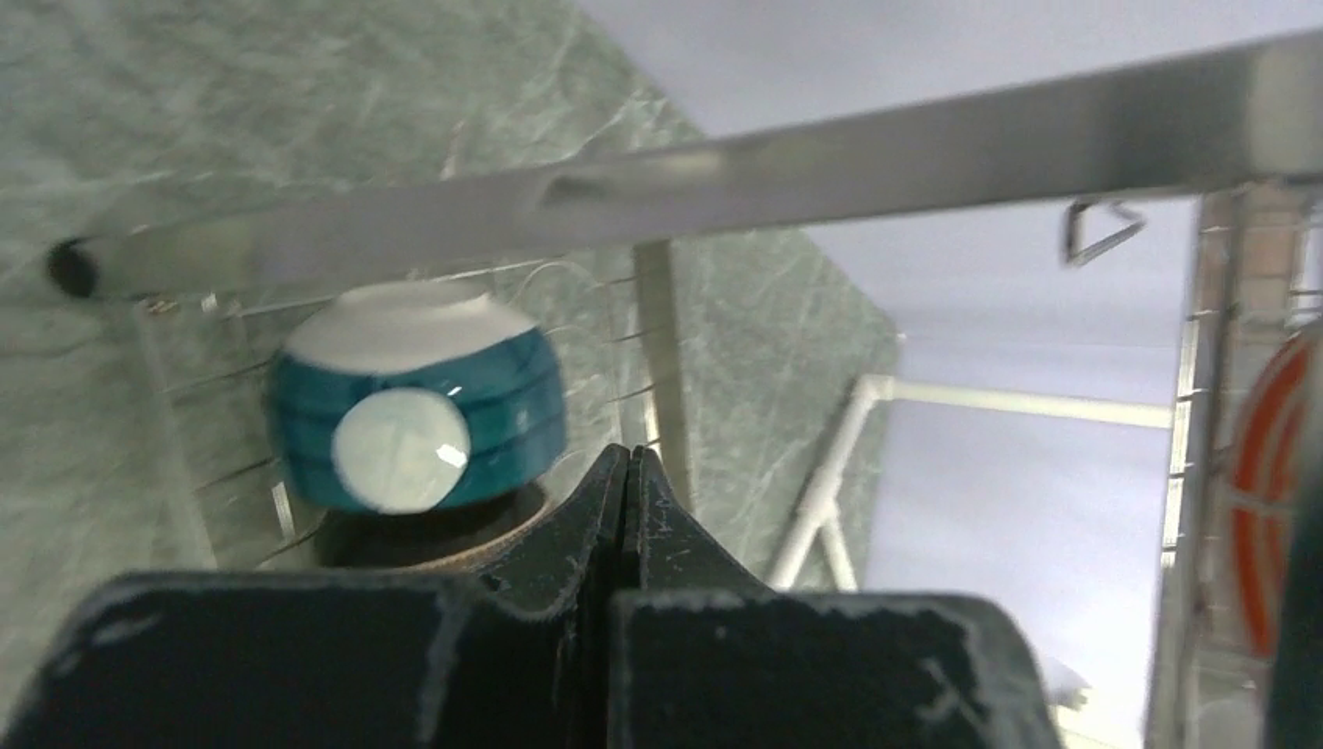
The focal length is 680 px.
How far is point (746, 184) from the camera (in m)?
0.133
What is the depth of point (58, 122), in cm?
24.2
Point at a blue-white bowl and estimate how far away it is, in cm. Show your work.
Pixel: (415, 404)
Edge pixels: (271, 419), (559, 371)
Size in pixels = √((559 − 271)² + (419 − 371)²) = 292 px
Real size ≈ 10.0 cm
Depth = focal length × real size ÷ size in pixels = 680 × 10.0 ÷ 292 = 23.3 cm
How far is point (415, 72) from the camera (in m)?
0.356
